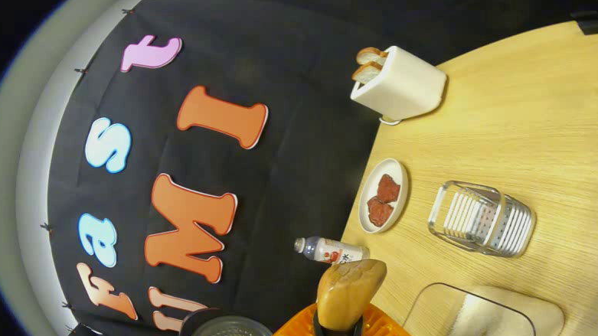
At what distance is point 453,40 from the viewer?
631 mm

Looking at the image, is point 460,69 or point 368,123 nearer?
point 460,69

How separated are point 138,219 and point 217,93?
56.8 cm

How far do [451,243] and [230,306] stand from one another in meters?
0.835

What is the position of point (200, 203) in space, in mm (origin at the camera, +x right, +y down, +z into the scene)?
(-331, 123, 758)

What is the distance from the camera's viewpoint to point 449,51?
68.9 cm

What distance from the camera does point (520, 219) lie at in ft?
0.601

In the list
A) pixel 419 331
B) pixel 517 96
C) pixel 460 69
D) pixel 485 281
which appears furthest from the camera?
pixel 460 69

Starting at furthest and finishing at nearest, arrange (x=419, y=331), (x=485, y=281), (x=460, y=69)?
(x=460, y=69), (x=419, y=331), (x=485, y=281)

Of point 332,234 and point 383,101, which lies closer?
point 383,101

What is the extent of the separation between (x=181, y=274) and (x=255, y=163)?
54.3 centimetres

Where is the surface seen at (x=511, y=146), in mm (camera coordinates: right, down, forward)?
(312, -48, 261)

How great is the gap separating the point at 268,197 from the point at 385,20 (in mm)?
822

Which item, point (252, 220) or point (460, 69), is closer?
point (460, 69)

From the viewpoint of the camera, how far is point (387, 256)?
0.515 meters

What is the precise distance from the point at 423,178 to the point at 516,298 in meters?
0.353

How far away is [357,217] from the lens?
761 mm

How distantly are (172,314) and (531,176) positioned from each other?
122.2 centimetres

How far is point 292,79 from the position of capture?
780 mm

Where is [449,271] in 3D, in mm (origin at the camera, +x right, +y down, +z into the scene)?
(242, 189, 309)

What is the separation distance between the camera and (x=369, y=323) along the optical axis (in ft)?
0.305

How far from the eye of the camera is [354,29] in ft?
2.559

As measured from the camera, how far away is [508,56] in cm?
27.5
